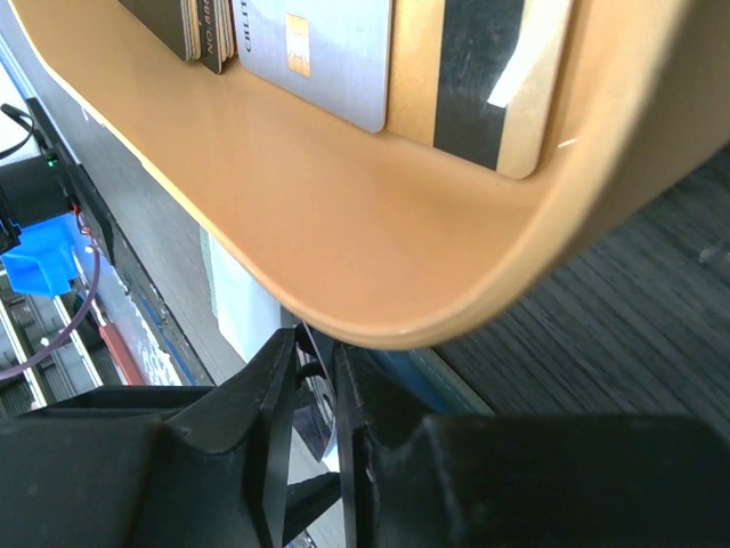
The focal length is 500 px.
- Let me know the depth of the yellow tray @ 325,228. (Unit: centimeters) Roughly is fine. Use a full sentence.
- The distance between the camera and the yellow tray @ 325,228 comes out to 7 cm.
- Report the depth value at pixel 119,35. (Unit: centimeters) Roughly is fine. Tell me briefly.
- The distance from the camera to pixel 119,35 is 14 cm.
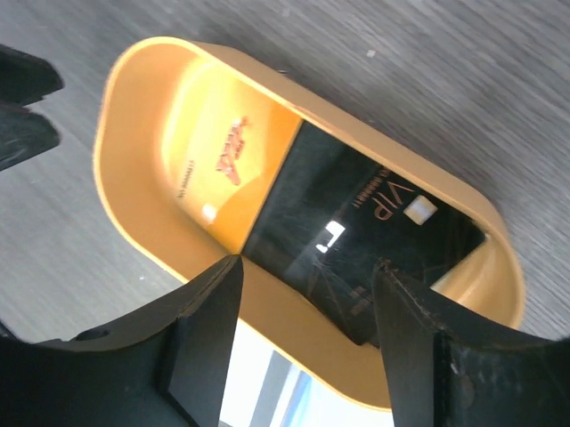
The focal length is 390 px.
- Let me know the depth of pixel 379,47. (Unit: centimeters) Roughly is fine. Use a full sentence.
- The distance between the camera and pixel 379,47 comes out to 16 cm.
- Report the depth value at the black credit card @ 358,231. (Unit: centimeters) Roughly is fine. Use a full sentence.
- The distance from the camera to the black credit card @ 358,231 is 17 cm.
